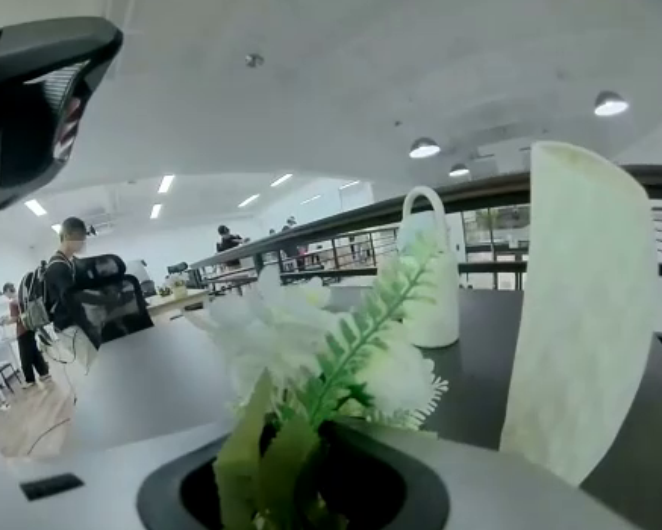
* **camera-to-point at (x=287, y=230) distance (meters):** 1.14
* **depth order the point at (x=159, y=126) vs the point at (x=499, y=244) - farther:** point at (x=499, y=244)
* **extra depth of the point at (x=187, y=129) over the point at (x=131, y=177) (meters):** 0.39
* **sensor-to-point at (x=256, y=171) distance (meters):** 3.26
